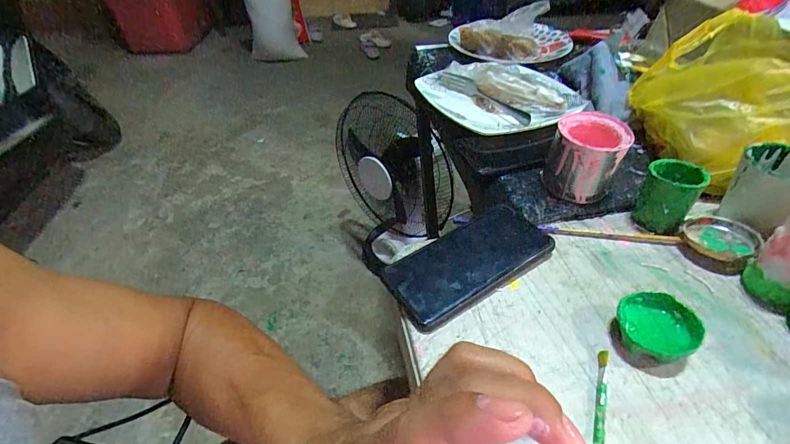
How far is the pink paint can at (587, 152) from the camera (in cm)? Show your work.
Opposite edges: (602, 113), (572, 203)
True size across the view ≈ 10.4 cm
Size in the image = √((602 − 572)² + (203 − 113)²) = 95 px
Focal length ≈ 380 px
Distance from the camera = focal length × true size / size in the image = 380 × 10.4 / 95 = 41.6 cm
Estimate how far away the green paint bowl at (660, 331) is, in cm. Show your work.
Opposite edges: (617, 327), (704, 327)
True size across the view ≈ 6.8 cm
Size in the image = 704 − 617 = 87 px
Distance from the camera = focal length × true size / size in the image = 380 × 6.8 / 87 = 29.7 cm
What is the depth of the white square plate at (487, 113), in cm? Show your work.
Opposite edges: (425, 98), (585, 100)
True size across the view ≈ 23.3 cm
Size in the image = √((585 − 425)² + (100 − 98)²) = 160 px
Distance from the camera = focal length × true size / size in the image = 380 × 23.3 / 160 = 55.3 cm
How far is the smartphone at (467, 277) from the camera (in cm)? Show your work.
Opposite edges: (400, 307), (532, 224)
True size across the view ≈ 15.0 cm
Size in the image = √((532 − 400)² + (307 − 224)²) = 156 px
Distance from the camera = focal length × true size / size in the image = 380 × 15.0 / 156 = 36.5 cm
